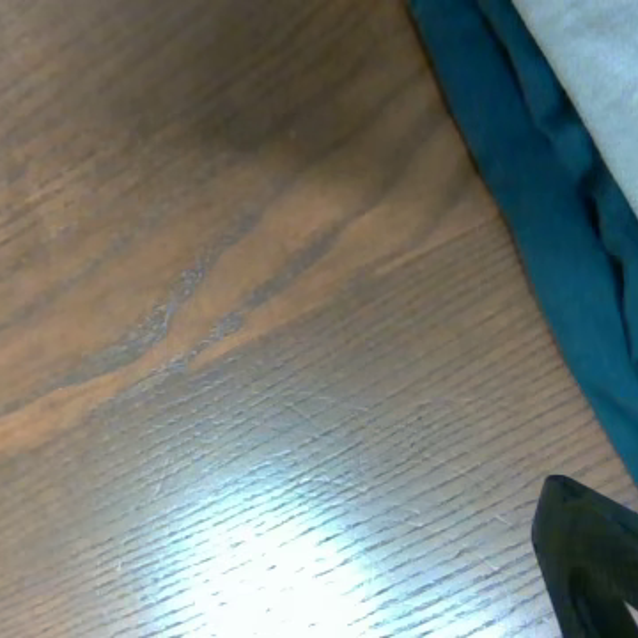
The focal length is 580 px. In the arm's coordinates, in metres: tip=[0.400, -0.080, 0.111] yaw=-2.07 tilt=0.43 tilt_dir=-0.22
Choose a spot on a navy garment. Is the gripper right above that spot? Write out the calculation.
Navy garment: pixel (631, 346)
Going straight down, the gripper lands at: (288, 403)
Gap right in the image ≈ 0.117 m
Gap up in the image ≈ 0.024 m
Image right, in the arm's axes = (cos(yaw), sin(yaw)) = (cos(-2.07), sin(-2.07)) = (-0.479, -0.878)
Image up, in the arm's axes = (-sin(yaw), cos(yaw)) = (0.878, -0.479)
Move = gap right · image right + gap up · image up = 0.117 · (-0.479, -0.878) + 0.024 · (0.878, -0.479) = (-0.035, -0.114) m
Goal = tip + move = (0.400, -0.080) + (-0.035, -0.114) = (0.365, -0.194) m
Length of the move = √((-0.035)² + (-0.114)²) = 0.119 m
Lined up (within 0.02 m)? 0.119 ≥ 0.02, so no
